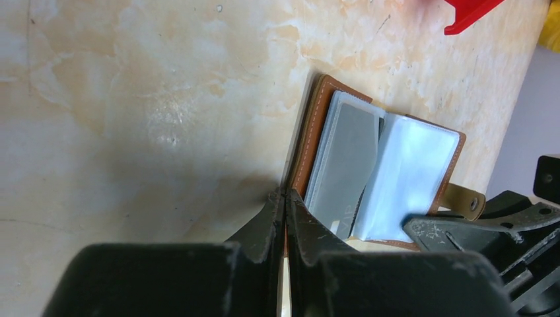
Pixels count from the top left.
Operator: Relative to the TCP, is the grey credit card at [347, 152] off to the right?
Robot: Yes.
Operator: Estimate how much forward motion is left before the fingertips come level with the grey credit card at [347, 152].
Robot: 31 millimetres.
